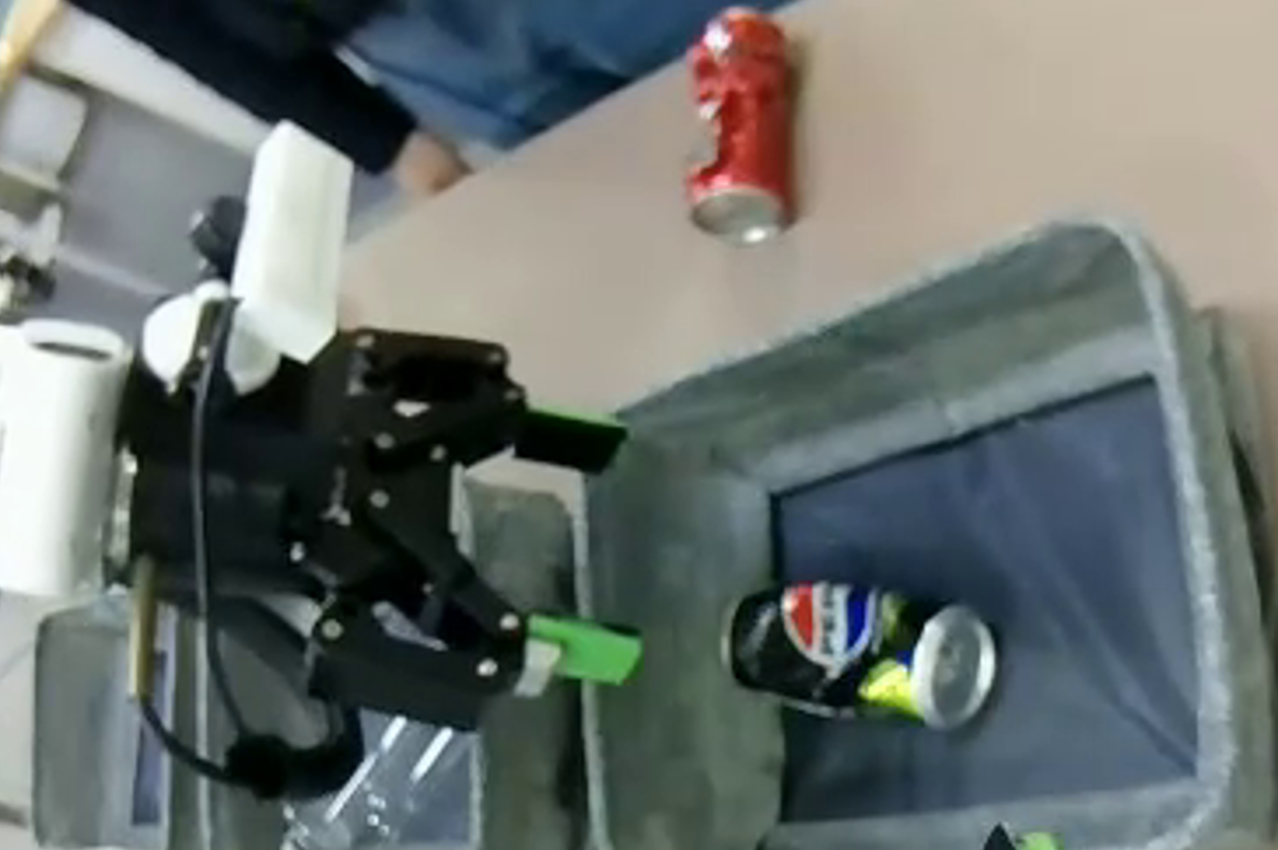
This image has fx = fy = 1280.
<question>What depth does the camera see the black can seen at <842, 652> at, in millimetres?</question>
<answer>It's roughly 525 millimetres from the lens.</answer>
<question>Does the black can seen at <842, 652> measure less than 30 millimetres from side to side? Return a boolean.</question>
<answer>False</answer>
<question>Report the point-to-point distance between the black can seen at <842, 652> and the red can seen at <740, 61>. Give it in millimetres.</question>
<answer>Roughly 355 millimetres in a straight line.</answer>
